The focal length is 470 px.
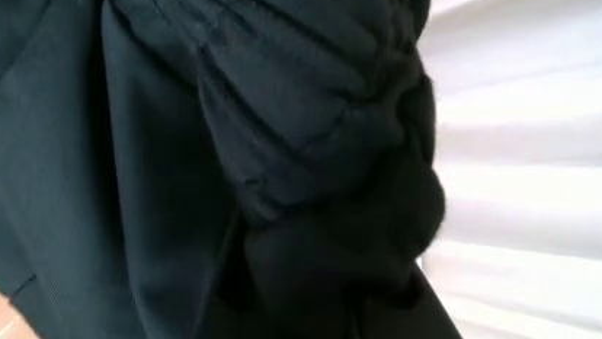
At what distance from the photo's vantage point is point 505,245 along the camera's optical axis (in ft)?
3.012

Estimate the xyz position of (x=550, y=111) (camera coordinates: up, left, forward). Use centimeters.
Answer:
(7.8, -33.5, 65.7)

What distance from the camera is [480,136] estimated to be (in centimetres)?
77.8

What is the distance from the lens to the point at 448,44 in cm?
73.4

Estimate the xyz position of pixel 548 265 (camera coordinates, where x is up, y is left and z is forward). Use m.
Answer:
(-0.173, -0.443, 0.865)

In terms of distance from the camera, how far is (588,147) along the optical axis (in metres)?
0.646

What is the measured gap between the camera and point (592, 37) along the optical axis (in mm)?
565

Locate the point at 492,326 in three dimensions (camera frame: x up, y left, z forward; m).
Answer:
(-0.388, -0.468, 1.174)

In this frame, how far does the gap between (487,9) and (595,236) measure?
37.9cm

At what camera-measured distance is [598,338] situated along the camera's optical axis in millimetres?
902

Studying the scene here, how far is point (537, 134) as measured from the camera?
0.694 meters

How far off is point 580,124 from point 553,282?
38.6 centimetres

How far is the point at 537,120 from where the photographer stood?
68.0 centimetres

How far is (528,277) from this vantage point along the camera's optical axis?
93.3 cm

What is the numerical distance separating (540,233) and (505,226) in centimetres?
6.7
